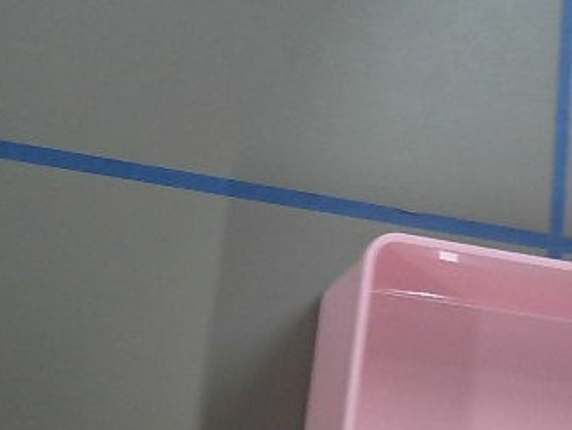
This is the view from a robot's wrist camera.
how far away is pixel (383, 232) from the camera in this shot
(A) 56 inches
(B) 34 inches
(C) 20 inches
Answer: (C) 20 inches
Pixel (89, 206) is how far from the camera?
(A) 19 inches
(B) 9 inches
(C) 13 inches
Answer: (A) 19 inches
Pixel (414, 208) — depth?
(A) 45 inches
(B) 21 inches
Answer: (B) 21 inches
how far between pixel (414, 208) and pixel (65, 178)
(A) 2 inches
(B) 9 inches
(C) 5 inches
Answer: (B) 9 inches
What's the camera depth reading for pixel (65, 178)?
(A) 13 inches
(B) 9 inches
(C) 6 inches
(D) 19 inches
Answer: (D) 19 inches
